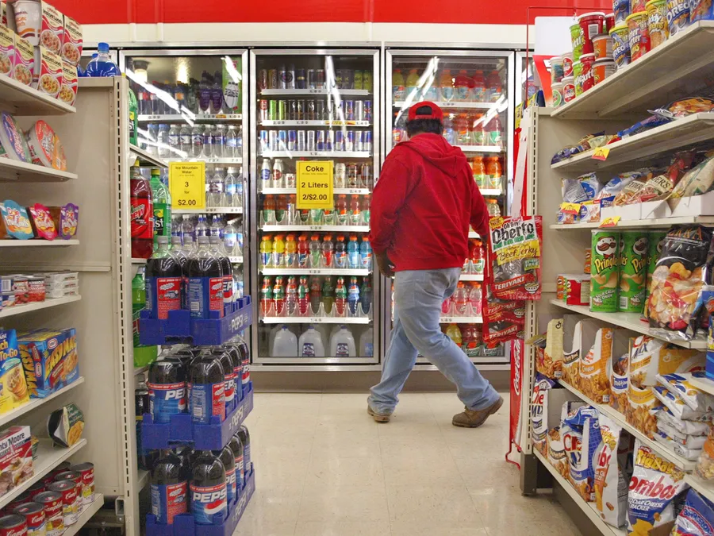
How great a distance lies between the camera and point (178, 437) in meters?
2.16

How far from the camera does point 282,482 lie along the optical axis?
9.24 ft

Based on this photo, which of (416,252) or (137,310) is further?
(416,252)

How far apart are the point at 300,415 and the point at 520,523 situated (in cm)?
179

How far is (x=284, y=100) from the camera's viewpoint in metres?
4.65

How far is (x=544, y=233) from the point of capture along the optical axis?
263 centimetres

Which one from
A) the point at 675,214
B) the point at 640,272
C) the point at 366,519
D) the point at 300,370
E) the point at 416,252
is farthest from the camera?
the point at 300,370

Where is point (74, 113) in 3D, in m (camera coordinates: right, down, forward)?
(-1.07, -0.58, 2.16)

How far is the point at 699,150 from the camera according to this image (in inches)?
72.4

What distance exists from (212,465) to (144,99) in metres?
3.38

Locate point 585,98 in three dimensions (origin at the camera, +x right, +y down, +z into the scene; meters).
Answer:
(0.90, -0.66, 2.23)

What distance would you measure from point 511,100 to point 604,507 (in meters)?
3.22

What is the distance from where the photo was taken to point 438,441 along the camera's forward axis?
3363 millimetres

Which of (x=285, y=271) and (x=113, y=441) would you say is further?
(x=285, y=271)

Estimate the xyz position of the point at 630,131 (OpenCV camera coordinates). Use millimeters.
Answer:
(954, -476, 1976)

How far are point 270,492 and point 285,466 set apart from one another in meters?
0.31

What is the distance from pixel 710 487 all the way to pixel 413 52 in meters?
3.58

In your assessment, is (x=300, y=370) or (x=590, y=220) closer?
(x=590, y=220)

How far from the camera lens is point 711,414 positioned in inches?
59.9

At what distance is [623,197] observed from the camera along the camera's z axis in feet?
6.52

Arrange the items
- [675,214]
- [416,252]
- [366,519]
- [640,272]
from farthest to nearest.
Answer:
[416,252] > [366,519] > [640,272] > [675,214]

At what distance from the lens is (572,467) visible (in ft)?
7.39

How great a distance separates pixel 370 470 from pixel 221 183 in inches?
101
